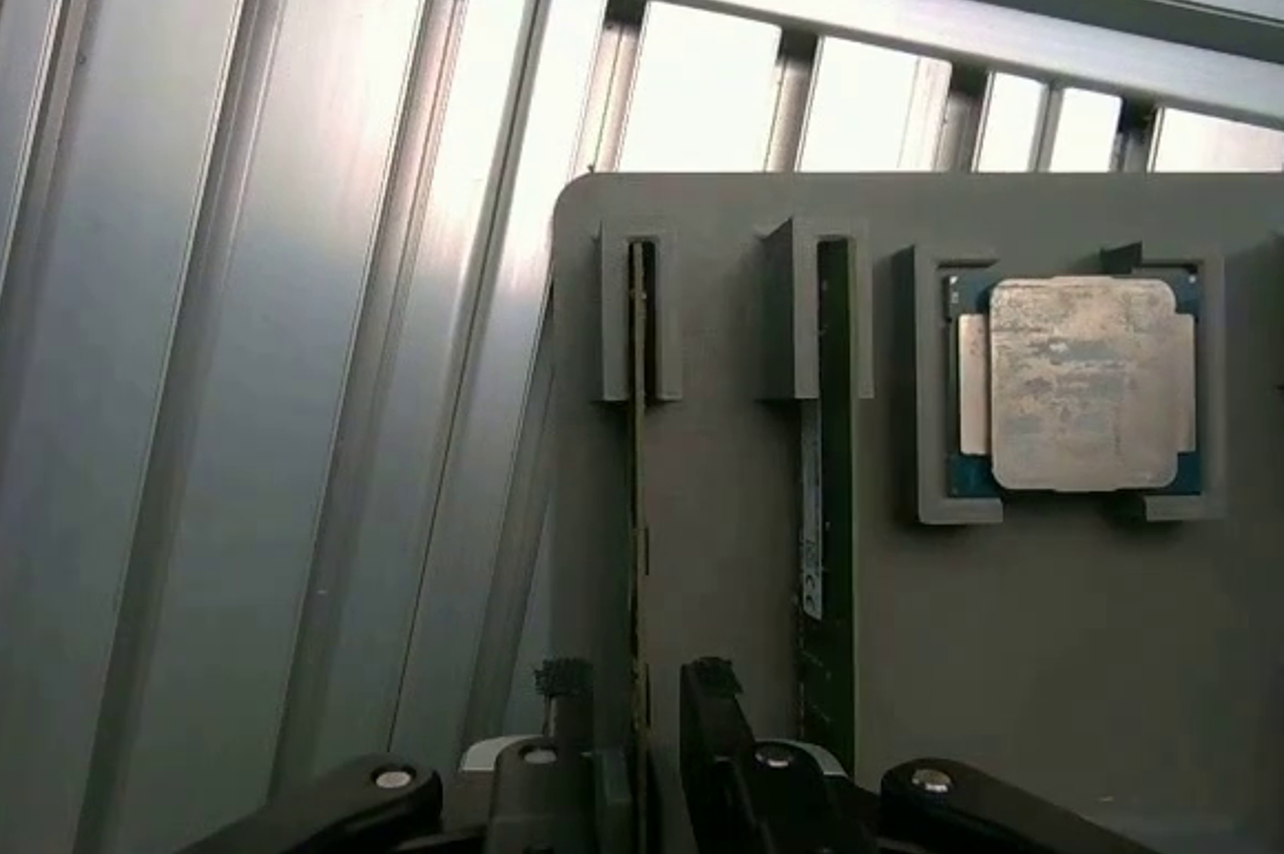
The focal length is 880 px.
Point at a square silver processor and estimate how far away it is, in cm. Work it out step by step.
Location: (1090, 352)
Opposite edges: (1091, 277), (1091, 490)
Size in the image = 490 - 277 = 213 px
True size ≈ 4.3 cm
Distance = focal length * true size / size in the image = 880 * 4.3 / 213 = 17.8 cm
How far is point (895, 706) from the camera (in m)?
0.186
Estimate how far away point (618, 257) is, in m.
0.168
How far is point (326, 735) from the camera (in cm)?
19.0
